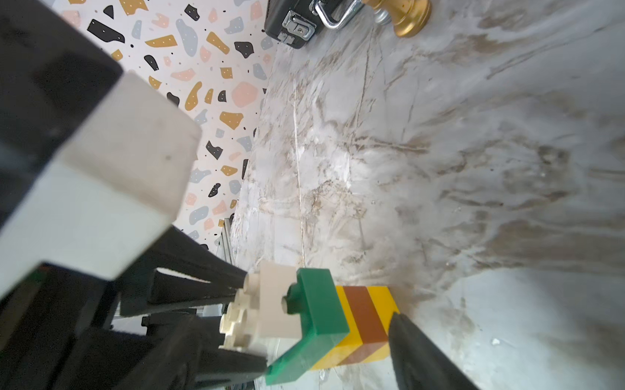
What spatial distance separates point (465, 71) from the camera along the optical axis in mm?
152

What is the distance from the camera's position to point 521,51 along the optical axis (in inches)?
5.08

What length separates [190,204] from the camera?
2.085 ft

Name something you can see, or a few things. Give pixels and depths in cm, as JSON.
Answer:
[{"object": "green brick", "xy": [315, 322], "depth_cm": 11.5}]

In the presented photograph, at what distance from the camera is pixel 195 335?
90 millimetres

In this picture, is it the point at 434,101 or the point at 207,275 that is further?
the point at 434,101

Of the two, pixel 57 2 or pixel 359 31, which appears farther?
pixel 57 2

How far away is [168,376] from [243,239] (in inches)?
17.27

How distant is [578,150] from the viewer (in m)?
0.108

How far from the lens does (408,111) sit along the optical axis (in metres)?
0.184

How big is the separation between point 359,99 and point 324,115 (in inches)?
2.43

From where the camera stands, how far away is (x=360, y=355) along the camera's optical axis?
0.151m

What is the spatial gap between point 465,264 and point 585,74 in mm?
91

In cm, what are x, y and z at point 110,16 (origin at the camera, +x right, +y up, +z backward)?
(-38.7, 31.8, -44.1)

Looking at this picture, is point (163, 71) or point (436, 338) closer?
point (436, 338)

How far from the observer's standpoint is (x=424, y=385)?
2.95 inches

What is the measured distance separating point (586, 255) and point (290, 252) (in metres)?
0.252

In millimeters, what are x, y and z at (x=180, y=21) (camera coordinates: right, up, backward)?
(-273, 333, -484)
